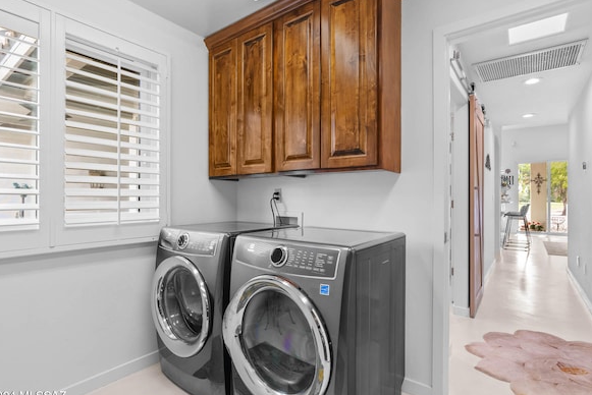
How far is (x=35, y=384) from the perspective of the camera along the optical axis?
5.91ft

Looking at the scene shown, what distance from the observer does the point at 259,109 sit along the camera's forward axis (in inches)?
88.6

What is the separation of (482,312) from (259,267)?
2.87 metres

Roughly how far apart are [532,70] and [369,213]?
2634 mm

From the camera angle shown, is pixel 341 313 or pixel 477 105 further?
pixel 477 105

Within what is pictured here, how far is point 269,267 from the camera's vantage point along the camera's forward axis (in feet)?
4.96

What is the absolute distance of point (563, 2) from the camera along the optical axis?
1.48 metres

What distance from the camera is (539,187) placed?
8.84 metres

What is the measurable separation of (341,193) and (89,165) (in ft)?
5.41

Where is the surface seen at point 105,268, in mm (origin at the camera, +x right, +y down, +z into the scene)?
(-1240, 462, 2098)

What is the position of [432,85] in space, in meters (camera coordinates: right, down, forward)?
(0.81, -0.67, 1.86)

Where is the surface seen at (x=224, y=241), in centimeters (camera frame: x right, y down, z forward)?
(-40, 25, 181)

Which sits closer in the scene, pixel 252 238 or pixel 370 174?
pixel 252 238

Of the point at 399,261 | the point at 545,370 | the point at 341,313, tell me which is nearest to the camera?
the point at 341,313

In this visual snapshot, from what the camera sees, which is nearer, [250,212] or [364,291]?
[364,291]

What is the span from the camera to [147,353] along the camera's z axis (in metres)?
2.30

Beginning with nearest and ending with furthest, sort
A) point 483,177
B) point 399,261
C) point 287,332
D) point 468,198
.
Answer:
point 287,332 < point 399,261 < point 468,198 < point 483,177

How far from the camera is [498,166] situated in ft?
19.5

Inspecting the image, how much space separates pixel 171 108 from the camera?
96.6 inches

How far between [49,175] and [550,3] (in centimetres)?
277

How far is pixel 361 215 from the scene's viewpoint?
7.09ft

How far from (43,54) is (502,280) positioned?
544 cm

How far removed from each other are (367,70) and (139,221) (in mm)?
1789
